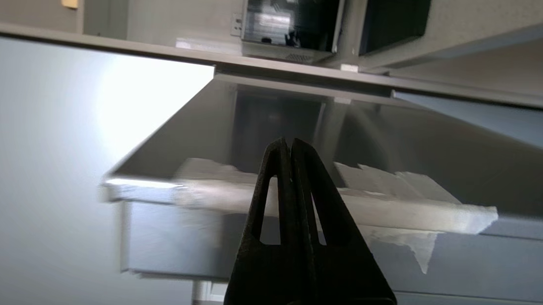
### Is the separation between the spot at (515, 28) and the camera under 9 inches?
no

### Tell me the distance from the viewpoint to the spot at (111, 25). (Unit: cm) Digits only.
104.5

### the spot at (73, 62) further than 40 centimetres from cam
yes

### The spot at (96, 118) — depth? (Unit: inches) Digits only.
25.3

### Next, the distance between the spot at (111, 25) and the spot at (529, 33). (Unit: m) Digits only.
1.111

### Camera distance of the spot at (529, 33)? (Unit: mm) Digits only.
325

